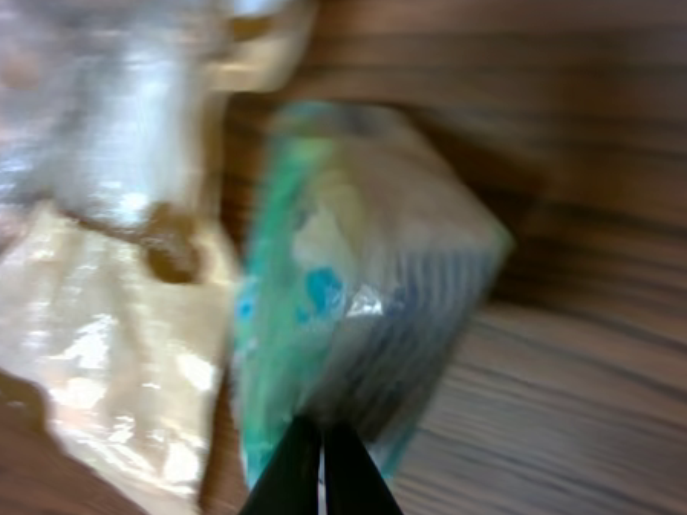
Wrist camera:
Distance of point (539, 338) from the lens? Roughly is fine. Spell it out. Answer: eleven centimetres
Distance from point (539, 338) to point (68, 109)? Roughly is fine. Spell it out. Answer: twelve centimetres
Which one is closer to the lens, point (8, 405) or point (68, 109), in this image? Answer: point (68, 109)
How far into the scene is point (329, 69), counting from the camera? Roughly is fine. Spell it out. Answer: eleven centimetres
